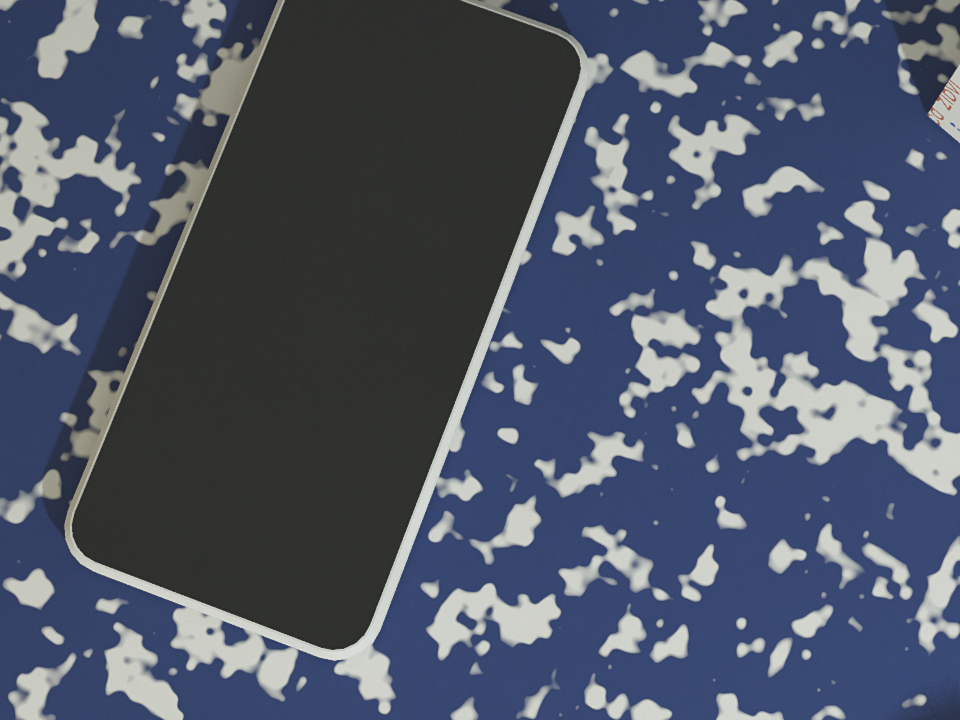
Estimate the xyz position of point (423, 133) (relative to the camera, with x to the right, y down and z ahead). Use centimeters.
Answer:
(-1.3, -5.3, 49.9)

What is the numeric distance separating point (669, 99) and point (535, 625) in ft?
0.421

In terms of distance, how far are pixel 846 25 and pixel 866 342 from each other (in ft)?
0.253

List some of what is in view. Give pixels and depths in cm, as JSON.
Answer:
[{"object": "phone", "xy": [328, 314], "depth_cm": 49.2}]

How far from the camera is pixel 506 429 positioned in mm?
495

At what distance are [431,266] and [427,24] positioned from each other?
0.058 m

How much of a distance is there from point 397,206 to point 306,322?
0.113 feet

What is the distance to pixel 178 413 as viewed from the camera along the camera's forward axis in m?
0.488

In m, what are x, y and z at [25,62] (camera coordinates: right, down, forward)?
(-0.109, -0.071, 0.513)

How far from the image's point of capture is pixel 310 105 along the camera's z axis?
0.501 metres

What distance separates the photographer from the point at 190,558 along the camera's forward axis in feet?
1.581

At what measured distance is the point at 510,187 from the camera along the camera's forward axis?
49.7cm

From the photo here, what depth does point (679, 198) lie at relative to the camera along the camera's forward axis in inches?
19.85

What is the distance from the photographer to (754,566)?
488 mm

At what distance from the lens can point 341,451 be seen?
486 millimetres
